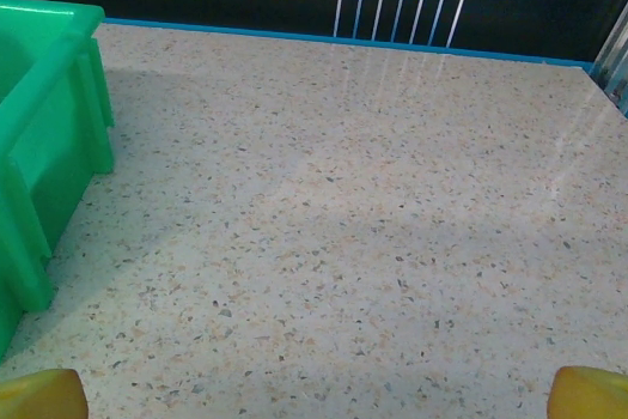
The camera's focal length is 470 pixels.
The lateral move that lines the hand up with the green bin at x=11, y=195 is 10.1 centimeters left.
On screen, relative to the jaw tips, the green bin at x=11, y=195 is higher.
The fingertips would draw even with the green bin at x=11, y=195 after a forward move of 7.4 centimeters.
